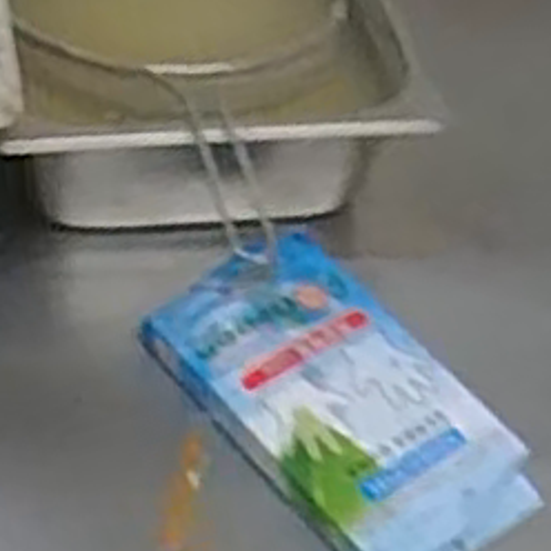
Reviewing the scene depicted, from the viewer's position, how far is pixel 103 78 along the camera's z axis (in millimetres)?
852

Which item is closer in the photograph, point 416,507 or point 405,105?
point 416,507

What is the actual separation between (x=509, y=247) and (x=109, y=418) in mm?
270

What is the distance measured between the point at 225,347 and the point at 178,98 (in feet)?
0.558

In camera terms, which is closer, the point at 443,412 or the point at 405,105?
the point at 443,412

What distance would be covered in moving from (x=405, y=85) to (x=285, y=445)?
26.4 cm

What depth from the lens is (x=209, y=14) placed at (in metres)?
1.047

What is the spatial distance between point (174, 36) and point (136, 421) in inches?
15.46

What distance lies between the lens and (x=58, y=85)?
0.850 m

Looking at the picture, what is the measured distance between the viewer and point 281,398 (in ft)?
2.458

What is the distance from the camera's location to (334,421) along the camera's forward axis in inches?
29.09

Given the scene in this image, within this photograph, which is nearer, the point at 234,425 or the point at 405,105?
the point at 234,425

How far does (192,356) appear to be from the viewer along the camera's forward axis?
0.766 metres

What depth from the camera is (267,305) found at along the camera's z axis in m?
0.784

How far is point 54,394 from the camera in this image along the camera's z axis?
77.4cm

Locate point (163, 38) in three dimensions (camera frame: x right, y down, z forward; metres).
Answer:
(-0.084, -0.177, 1.053)

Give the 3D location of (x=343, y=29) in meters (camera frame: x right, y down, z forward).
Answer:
(0.041, -0.150, 0.873)

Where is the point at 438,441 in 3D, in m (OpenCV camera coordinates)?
(0.084, 0.086, 0.744)

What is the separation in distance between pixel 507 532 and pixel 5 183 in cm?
34.3

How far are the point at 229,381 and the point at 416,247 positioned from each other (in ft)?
0.581

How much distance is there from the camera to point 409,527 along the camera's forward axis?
2.340ft
